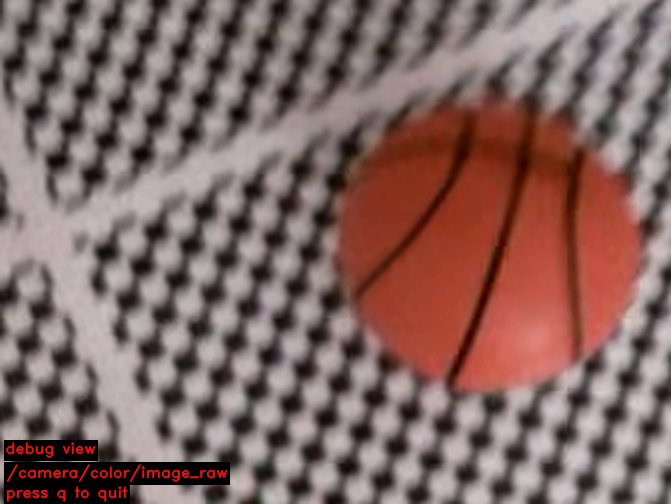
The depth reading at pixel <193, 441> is 0.20 m.
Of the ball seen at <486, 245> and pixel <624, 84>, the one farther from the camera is pixel <624, 84>.
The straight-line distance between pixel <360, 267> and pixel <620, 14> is 0.09 m.
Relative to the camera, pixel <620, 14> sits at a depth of 0.18 m.
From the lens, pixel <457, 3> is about 0.18 m away.
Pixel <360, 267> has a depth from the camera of 0.15 m.
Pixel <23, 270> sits 0.19 m from the camera.
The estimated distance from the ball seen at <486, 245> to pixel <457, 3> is 0.07 m.
